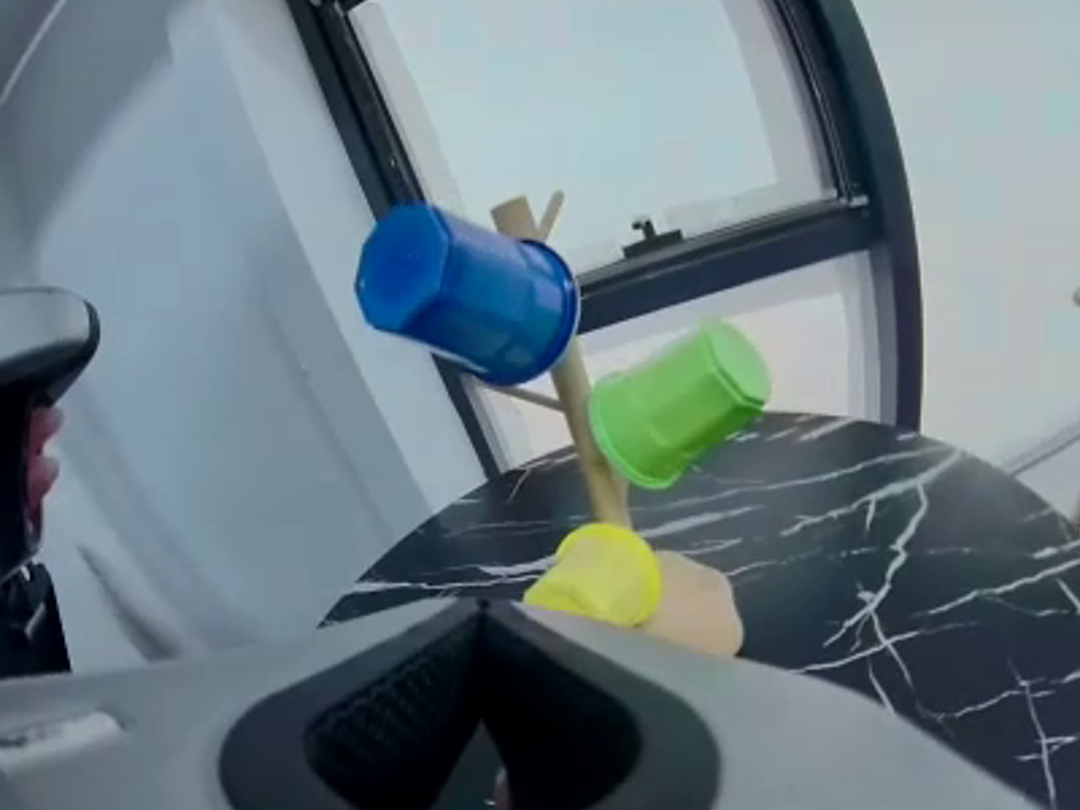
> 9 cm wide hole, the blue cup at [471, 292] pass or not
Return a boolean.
true
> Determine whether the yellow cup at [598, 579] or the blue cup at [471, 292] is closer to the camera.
blue cup
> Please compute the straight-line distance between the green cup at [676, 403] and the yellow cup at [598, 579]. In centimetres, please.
10
